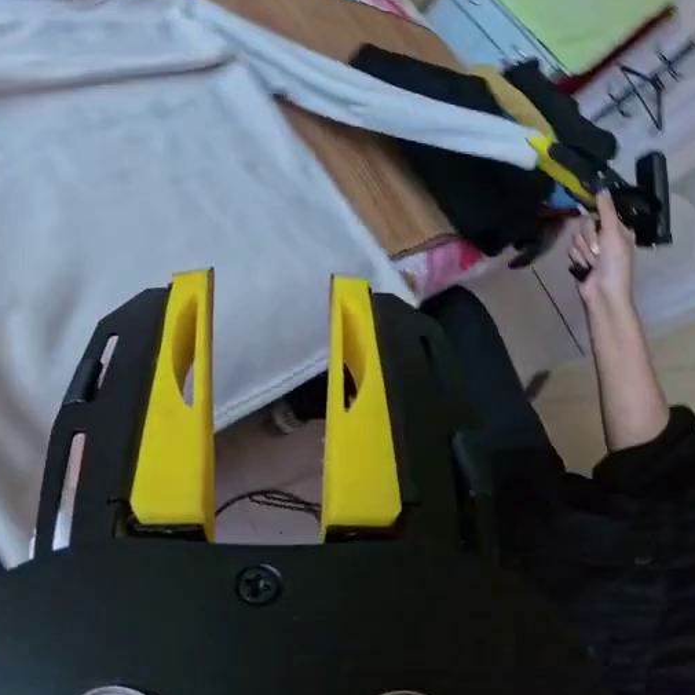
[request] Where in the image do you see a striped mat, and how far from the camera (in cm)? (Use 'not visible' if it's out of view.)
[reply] not visible
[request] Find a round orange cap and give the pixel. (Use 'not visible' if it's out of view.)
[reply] not visible
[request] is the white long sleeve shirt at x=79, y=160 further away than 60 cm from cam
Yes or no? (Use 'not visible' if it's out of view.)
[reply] No
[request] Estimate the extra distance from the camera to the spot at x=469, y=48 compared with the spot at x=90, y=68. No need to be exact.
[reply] The spot at x=469, y=48 is 156 cm farther back.
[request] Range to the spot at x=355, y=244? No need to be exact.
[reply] Estimated at 48 cm.
